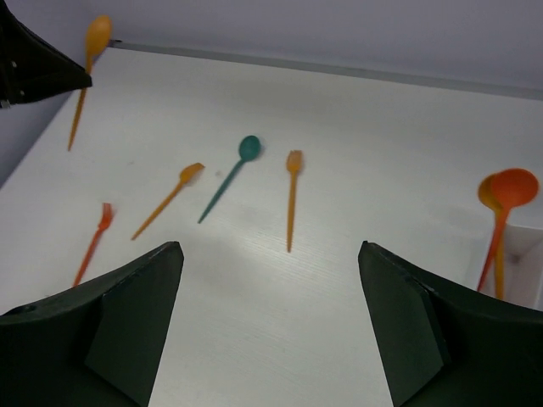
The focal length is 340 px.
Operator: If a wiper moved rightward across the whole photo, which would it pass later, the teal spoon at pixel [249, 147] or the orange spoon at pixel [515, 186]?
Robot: the orange spoon
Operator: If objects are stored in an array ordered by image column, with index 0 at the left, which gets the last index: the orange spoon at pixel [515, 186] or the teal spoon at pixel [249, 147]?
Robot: the orange spoon
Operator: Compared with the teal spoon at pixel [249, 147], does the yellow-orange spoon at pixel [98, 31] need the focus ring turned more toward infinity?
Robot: no
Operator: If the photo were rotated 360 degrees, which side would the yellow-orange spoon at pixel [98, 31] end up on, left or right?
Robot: left
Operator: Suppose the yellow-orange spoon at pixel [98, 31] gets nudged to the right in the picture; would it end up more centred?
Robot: yes
